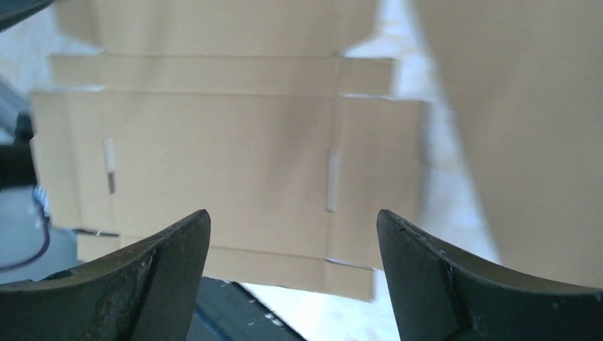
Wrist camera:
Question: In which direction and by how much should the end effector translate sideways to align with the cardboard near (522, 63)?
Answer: Relative to the jaws, the side-to-side position of the cardboard near (522, 63) is 13.3cm right.

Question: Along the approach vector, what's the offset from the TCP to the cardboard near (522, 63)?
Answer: In the gripper's forward direction, the gap from the tips to the cardboard near (522, 63) measures 8.2cm.

